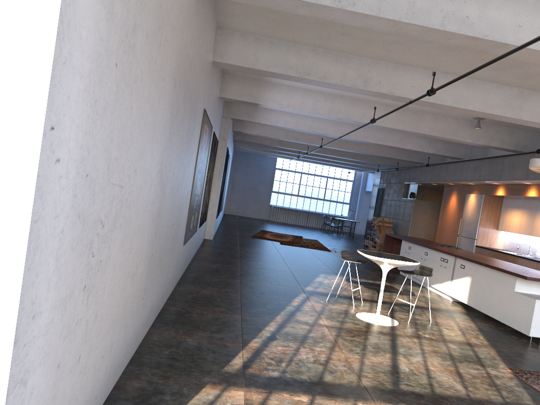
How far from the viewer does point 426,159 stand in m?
16.7

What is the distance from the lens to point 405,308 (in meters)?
7.95

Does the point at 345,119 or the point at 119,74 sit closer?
the point at 119,74

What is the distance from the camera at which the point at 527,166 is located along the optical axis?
401 inches

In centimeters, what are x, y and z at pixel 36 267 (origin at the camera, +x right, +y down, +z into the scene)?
(-92, 20, 169)

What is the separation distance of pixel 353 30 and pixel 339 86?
1230mm

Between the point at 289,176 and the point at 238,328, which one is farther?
the point at 289,176

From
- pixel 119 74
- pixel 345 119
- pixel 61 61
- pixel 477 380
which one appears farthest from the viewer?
pixel 345 119

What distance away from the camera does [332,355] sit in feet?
16.2

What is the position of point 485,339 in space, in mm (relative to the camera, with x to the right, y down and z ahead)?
(2803, 1814, 6690)

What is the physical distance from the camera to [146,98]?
3.06 meters

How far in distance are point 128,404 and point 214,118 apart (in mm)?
7216

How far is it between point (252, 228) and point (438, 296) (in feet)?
34.7

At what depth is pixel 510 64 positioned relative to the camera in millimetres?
6762

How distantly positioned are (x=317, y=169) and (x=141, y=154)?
23.8 meters

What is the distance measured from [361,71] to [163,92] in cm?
465

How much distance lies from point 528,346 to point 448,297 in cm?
286

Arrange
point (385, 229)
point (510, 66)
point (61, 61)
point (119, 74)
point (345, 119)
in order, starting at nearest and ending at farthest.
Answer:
point (61, 61), point (119, 74), point (510, 66), point (345, 119), point (385, 229)

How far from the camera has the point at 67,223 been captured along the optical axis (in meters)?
1.94

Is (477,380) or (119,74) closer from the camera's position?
(119,74)

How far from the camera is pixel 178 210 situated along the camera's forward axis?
5.81 meters

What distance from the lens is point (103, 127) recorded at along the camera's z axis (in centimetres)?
223

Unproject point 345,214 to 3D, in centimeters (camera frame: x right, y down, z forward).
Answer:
(323, 13, 2706)
